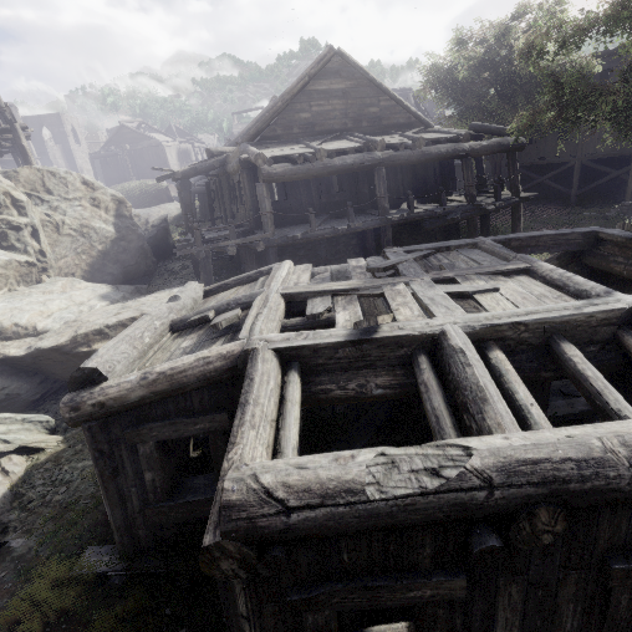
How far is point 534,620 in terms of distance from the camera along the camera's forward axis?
9.76ft

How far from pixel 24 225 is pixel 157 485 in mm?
13219

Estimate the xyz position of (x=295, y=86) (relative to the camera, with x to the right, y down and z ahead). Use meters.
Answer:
(-0.74, -8.67, 15.72)

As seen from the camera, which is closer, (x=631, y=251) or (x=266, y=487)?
(x=266, y=487)

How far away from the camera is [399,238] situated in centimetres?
1857

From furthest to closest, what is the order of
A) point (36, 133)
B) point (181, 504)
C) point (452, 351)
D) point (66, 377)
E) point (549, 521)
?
point (36, 133)
point (66, 377)
point (181, 504)
point (452, 351)
point (549, 521)

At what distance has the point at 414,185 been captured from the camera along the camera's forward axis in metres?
21.0

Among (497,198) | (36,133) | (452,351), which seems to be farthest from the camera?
(36,133)

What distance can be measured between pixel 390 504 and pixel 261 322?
322 cm

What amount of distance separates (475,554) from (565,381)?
7.57m

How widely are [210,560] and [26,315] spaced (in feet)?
36.9

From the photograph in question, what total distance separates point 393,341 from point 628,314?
2680 mm

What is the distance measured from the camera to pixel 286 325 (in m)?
5.84

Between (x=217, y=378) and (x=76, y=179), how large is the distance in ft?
56.9

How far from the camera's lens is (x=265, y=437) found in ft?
11.7

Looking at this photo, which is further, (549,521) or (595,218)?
(595,218)

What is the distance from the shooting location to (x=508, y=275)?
21.2 feet

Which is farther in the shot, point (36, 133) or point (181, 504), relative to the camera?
point (36, 133)

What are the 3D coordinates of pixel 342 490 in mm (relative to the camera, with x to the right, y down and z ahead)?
(184, 1186, 2620)

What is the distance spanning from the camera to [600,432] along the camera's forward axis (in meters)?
2.67

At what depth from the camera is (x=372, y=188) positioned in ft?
57.5

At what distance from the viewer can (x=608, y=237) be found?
8.08m

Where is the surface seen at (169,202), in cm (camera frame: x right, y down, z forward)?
(-1519, -1178, 4305)
